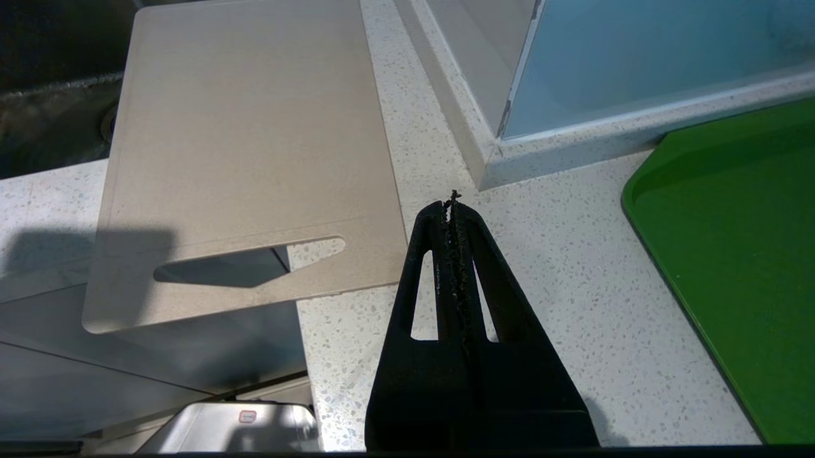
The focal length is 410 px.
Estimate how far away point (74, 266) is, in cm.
33.9
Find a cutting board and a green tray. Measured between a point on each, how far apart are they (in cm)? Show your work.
Cutting board: at (250, 169), depth ≈ 36.3 cm
Green tray: at (720, 189), depth ≈ 37.1 cm
Gap in the image plane ≈ 42.5 cm
Depth gap = 37.1 - 36.3 = 0.8 cm
Distance = √(gap in the image plane² + depth gap²) = √(42.5² + 0.8²) = 42.5 cm
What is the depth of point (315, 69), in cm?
41.5
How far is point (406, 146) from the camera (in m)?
0.38
